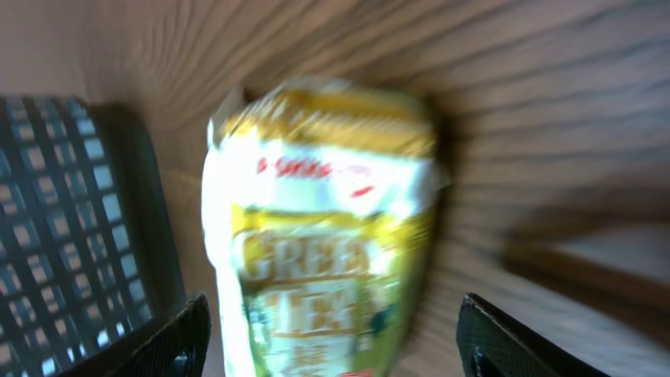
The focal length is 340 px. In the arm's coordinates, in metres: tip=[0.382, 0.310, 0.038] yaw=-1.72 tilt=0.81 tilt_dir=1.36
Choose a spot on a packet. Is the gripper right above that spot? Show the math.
Packet: at (326, 251)
Where the gripper would land: (375, 282)
Error right in the picture ≈ -0.012 m
Error up in the picture ≈ 0.010 m
Picture right, in the arm's axes = (cos(yaw), sin(yaw)) = (cos(-1.72), sin(-1.72)) = (-0.149, -0.989)
Picture up, in the arm's axes = (-sin(yaw), cos(yaw)) = (0.989, -0.149)
Move = error right · picture right + error up · picture up = -0.012 · (-0.149, -0.989) + 0.010 · (0.989, -0.149) = (0.012, 0.010) m
New position = tip + move = (0.382, 0.310) + (0.012, 0.010) = (0.394, 0.320) m
Length of the move = √(0.012² + 0.010²) = 0.016 m
Lined up (within 0.02 m)? 0.016 < 0.02, so yes
